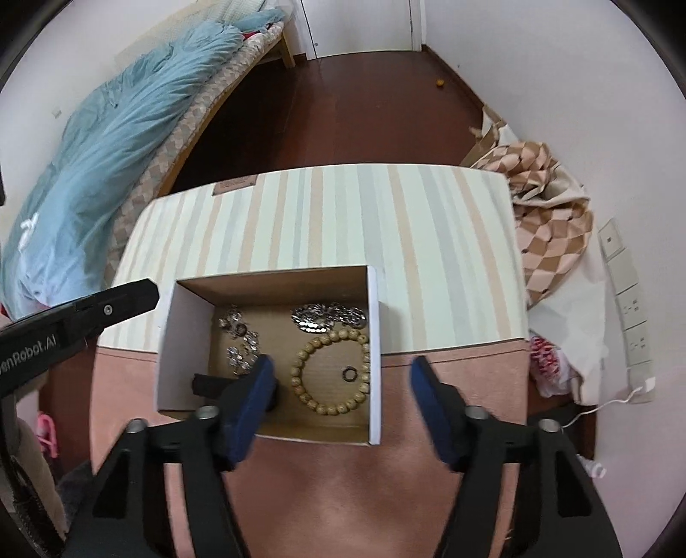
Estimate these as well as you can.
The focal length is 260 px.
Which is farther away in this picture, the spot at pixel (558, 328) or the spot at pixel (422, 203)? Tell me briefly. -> Farther: the spot at pixel (558, 328)
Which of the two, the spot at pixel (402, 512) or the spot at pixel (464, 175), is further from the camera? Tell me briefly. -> The spot at pixel (464, 175) is the more distant one.
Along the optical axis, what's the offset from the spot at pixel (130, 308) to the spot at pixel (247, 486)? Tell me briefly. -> 8.6 centimeters farther.
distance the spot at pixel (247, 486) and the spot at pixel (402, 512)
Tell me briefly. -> The distance is about 14.9 centimeters.
